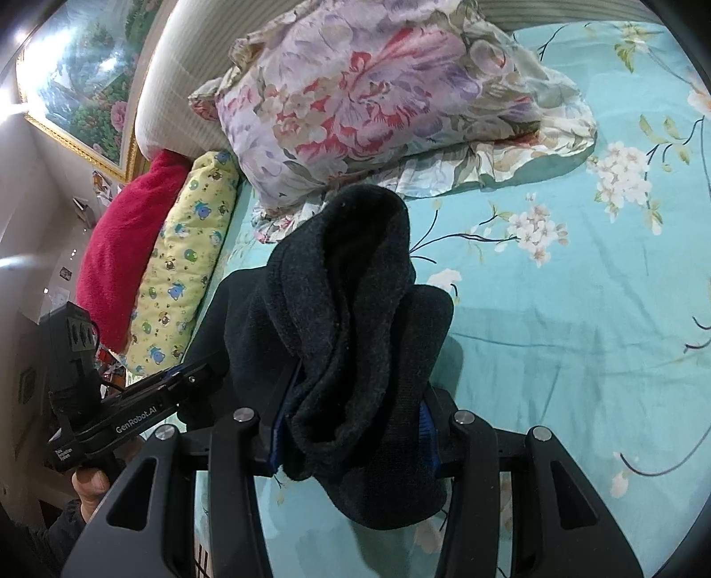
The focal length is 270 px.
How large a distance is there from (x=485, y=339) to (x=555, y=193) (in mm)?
119

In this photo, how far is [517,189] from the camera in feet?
0.555

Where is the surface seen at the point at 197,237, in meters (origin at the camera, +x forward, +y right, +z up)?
(0.467, -0.305, 0.109)

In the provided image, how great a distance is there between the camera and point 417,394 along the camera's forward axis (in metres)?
0.096

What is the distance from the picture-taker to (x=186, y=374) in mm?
166

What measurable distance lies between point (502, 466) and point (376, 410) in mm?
47

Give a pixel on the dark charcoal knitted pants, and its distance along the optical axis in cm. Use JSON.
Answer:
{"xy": [351, 311], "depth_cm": 9.5}

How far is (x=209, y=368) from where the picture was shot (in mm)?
183

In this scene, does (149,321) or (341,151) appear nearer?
(341,151)

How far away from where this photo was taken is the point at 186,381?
0.532 ft

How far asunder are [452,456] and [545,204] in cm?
17.8

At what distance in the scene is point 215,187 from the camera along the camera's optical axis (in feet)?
1.514

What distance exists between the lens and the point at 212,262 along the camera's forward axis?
503 mm

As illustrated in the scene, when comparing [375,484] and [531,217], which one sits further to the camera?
[531,217]

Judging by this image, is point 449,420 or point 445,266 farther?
point 445,266

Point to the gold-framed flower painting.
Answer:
(85, 85)

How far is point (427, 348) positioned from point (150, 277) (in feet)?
1.849

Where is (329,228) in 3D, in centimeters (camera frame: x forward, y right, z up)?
(9.6, -0.9, 2.3)

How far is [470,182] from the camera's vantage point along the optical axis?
19.4 cm
